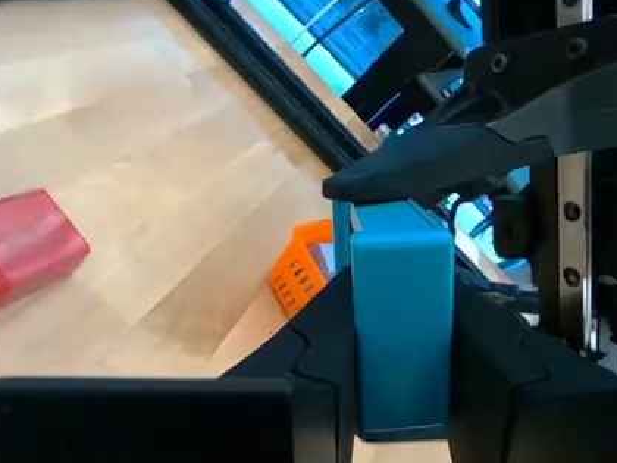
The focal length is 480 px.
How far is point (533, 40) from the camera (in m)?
0.142
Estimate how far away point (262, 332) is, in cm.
34.0
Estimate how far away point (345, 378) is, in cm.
6.6
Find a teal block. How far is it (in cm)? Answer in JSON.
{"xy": [397, 319], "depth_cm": 7.9}
